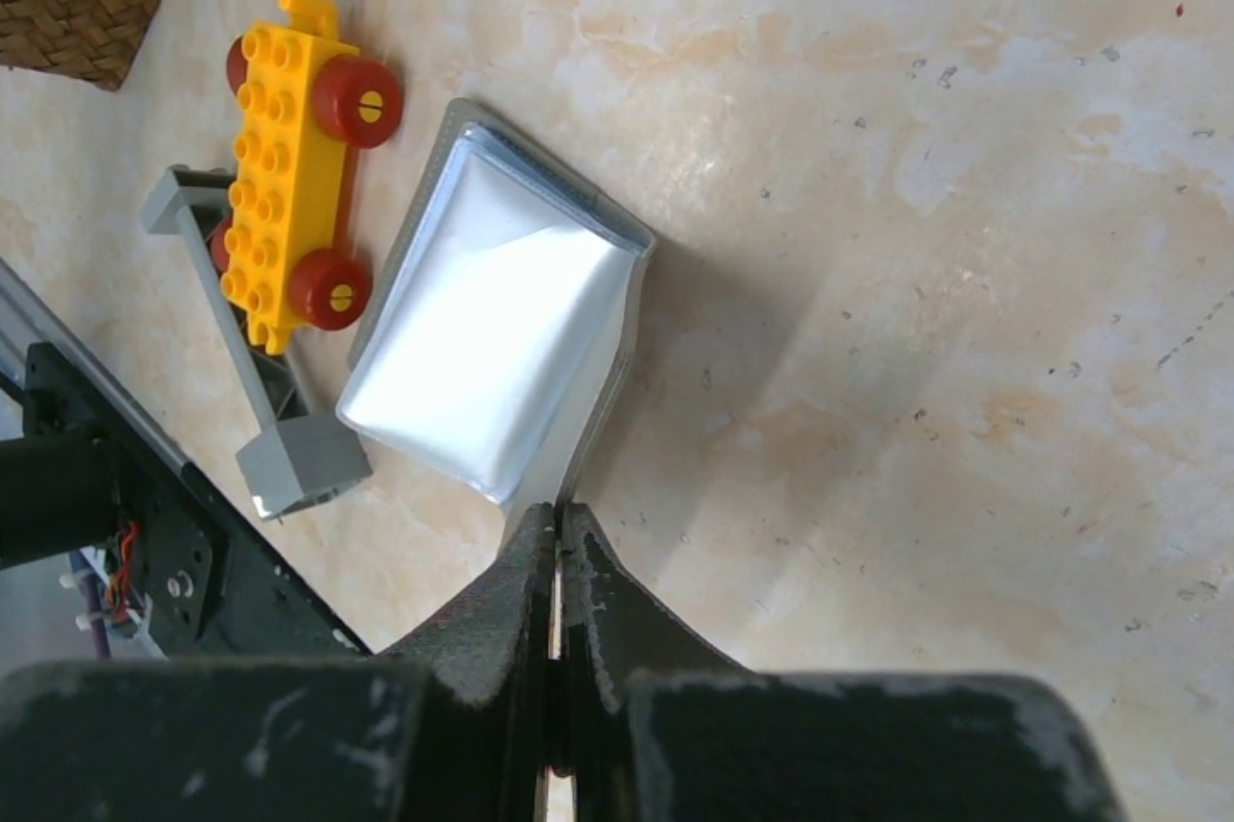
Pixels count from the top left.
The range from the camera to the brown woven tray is 30.6 cm.
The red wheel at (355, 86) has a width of 2.8 cm.
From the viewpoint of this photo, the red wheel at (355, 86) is 22.9 cm away.
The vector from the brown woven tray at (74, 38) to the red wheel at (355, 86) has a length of 17.0 cm.
